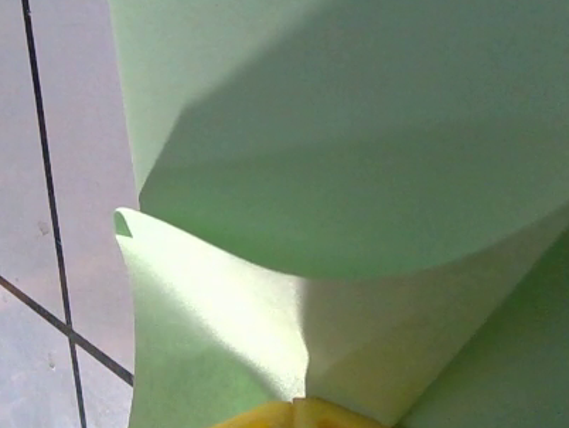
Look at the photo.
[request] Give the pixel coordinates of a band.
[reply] No band in this image.
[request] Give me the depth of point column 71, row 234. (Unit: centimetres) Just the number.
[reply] 14
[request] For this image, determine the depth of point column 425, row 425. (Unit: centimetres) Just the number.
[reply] 8
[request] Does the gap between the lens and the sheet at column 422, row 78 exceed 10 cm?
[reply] Nope.
